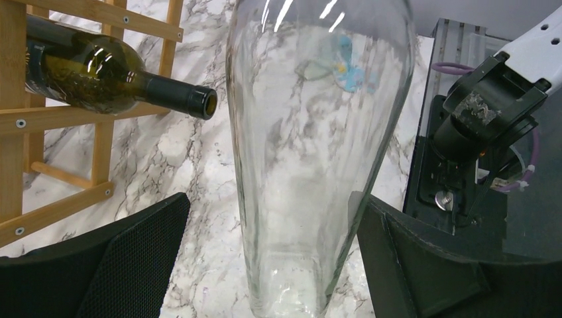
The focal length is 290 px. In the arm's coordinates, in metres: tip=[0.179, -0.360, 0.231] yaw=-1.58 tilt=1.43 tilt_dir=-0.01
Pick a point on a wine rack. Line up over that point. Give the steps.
Wine rack: at (28, 118)
Going straight down, the gripper lands at: (274, 277)
Gap right in the image ~ -0.211 m
Gap up in the image ~ 0.100 m
Image right, in the arm's axes = (cos(yaw), sin(yaw)) = (cos(-1.58), sin(-1.58)) = (-0.009, -1.000)
Image up, in the arm's axes = (-sin(yaw), cos(yaw)) = (1.000, -0.009)
Move = gap right * image right + gap up * image up = -0.211 * (-0.009, -1.000) + 0.100 * (1.000, -0.009) = (0.102, 0.210) m
New position = tip + move = (0.179, -0.360) + (0.102, 0.210) = (0.281, -0.150) m
Length of the move = sqrt(0.102**2 + 0.210**2) = 0.233 m
Lined up before the move (within 0.02 m)? 0.233 >= 0.02, so no
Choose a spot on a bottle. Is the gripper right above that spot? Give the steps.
Bottle: at (85, 67)
Going straight down, the gripper lands at: (274, 277)
Gap right in the image ~ -0.165 m
Gap up in the image ~ 0.141 m
Image right, in the arm's axes = (cos(yaw), sin(yaw)) = (cos(-1.58), sin(-1.58)) = (-0.009, -1.000)
Image up, in the arm's axes = (-sin(yaw), cos(yaw)) = (1.000, -0.009)
Move = gap right * image right + gap up * image up = -0.165 * (-0.009, -1.000) + 0.141 * (1.000, -0.009) = (0.142, 0.164) m
New position = tip + move = (0.179, -0.360) + (0.142, 0.164) = (0.321, -0.196) m
Length of the move = sqrt(0.142**2 + 0.164**2) = 0.217 m
Lined up (within 0.02 m)? 0.217 >= 0.02, so no
